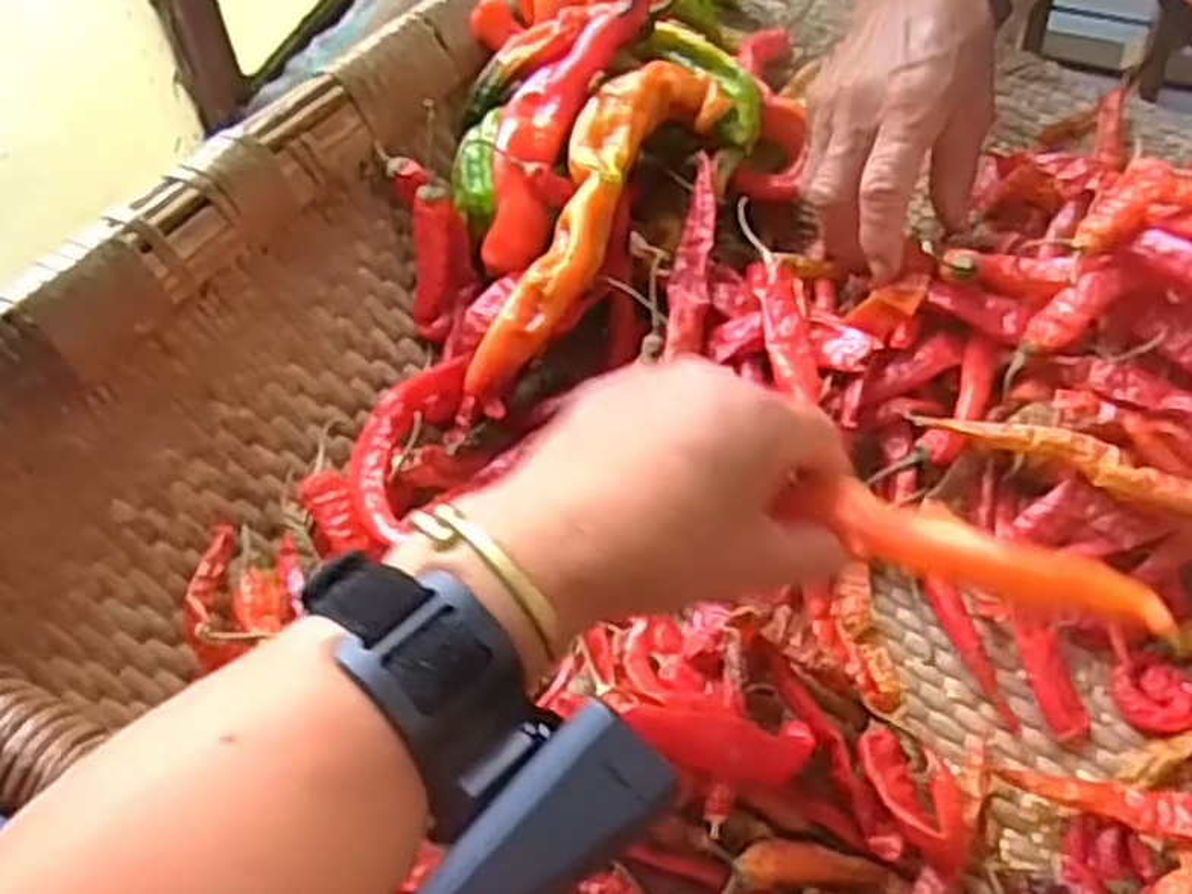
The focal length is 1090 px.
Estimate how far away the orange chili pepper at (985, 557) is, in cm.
33.3
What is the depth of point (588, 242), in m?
0.457
